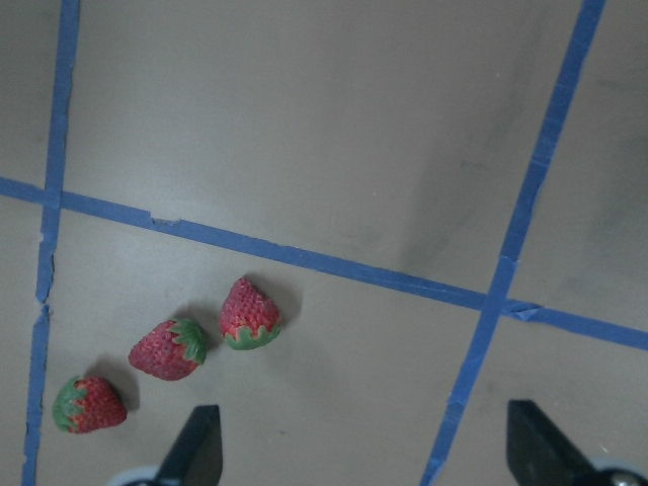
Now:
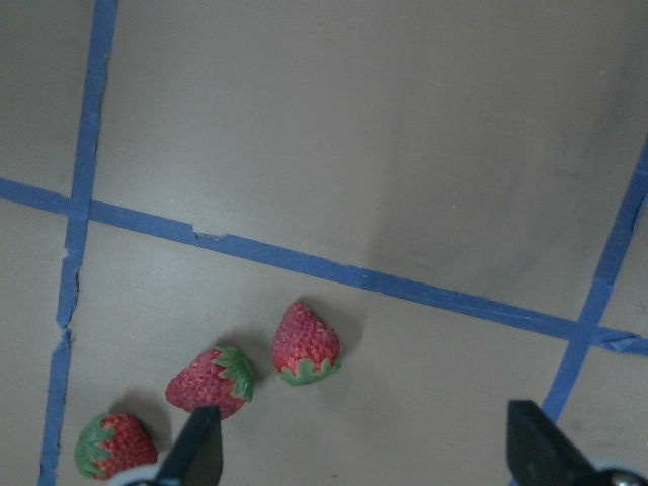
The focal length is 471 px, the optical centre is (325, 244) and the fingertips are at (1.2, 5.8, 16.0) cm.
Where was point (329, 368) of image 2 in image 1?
[267, 334]
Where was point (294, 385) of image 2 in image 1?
[237, 349]
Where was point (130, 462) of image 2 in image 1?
[100, 418]
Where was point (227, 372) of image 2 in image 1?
[180, 338]
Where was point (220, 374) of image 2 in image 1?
[173, 340]
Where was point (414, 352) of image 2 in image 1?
[346, 321]
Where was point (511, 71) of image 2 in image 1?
[420, 75]
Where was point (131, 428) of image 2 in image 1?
[101, 389]
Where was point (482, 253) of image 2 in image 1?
[401, 235]
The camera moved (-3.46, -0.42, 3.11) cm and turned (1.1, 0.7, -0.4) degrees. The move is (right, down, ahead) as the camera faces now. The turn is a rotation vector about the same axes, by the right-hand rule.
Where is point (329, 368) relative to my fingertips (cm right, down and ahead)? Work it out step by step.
In image 1: (267, 334)
Lens distortion: small
With the camera's turn undone = (267, 334) rotated by (-1.1, -0.7, 0.4) degrees = (260, 343)
Disparity in x = 260 − 329 = -69 px
Pixels from centre = 260 − 325 = -65 px
Depth = (focal length × move right − pixels from centre × move ahead) ÷ disparity = (471 × (-3.46) − (-65) × 3.11) ÷ (-69) = (-1629.66 − (-202.15)) ÷ (-69) = -1427.51 ÷ (-69) = 20.7 cm
Right of the camera = (x − centre x) × depth ÷ focal length = (329 − 325) × 20.7 ÷ 471 = 0.2 cm
Down from the camera = (y − centre y) × depth ÷ focal length = (368 − 244) × 20.7 ÷ 471 = 5.4 cm
From the fingertips = (right, down, depth) − fingertips = (0.2, 5.4, 20.7) − (1.2, 5.8, 16.0) = (-1.0, -0.4, 4.7) cm
If I closed now, would that point be between the fingertips? no
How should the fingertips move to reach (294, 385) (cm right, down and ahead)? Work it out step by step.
In image 1: (237, 349)
Lens distortion: small
With the camera's turn undone = (237, 349) rotated by (-1.1, -0.7, 0.4) degrees = (230, 358)
Disparity in x = 230 − 294 = -64 px
Pixels from centre = 230 − 325 = -95 px
Depth = (focal length × move right − pixels from centre × move ahead) ÷ disparity = (471 × (-3.46) − (-95) × 3.11) ÷ (-64) = (-1629.66 − (-295.45)) ÷ (-64) = -1334.21 ÷ (-64) = 20.8 cm
Right of the camera = (x − centre x) × depth ÷ focal length = (294 − 325) × 20.8 ÷ 471 = -1.4 cm
Down from the camera = (y − centre y) × depth ÷ focal length = (385 − 244) × 20.8 ÷ 471 = 6.2 cm
From the fingertips = (right, down, depth) − fingertips = (-1.4, 6.2, 20.8) − (1.2, 5.8, 16.0) = (-2.6, 0.4, 4.8) cm
If I closed now, would that point be between the fingertips? no
